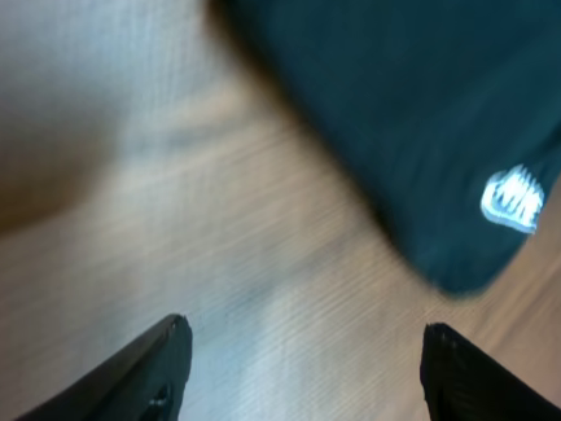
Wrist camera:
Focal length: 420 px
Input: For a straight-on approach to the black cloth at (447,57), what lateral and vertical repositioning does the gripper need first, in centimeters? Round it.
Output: Right by 6 cm and up by 4 cm.
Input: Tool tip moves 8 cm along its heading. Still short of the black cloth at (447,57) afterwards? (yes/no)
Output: Yes.
